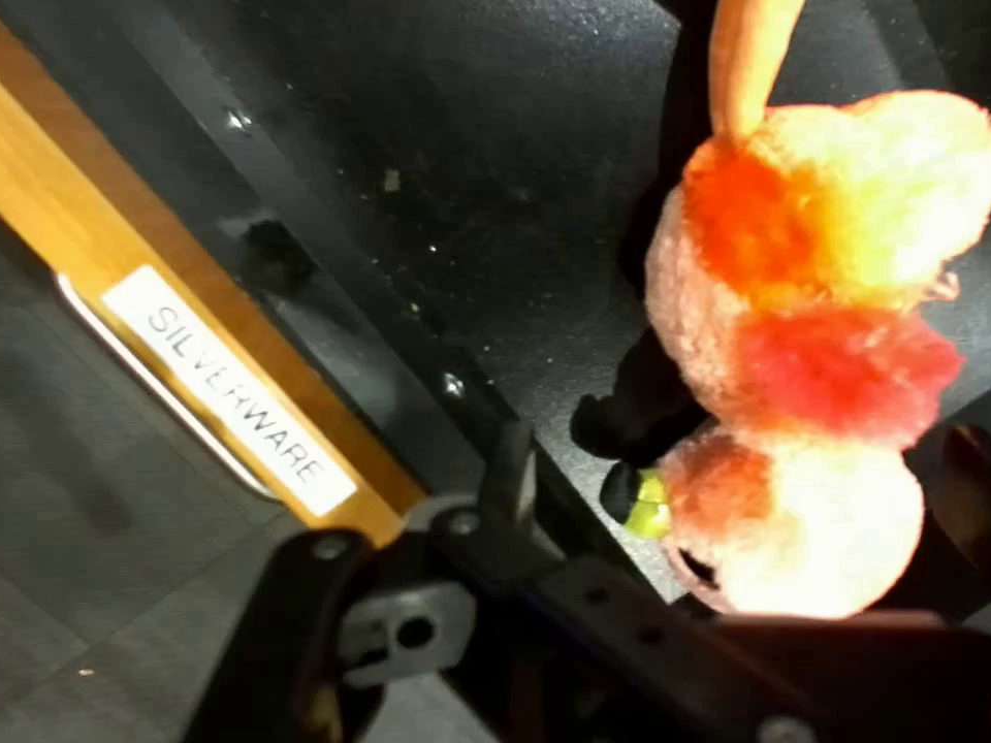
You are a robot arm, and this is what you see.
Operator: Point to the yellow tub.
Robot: I'd need a view that shows the yellow tub, and this one doesn't.
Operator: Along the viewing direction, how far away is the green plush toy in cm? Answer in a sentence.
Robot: There isn't a green plush toy in this view.
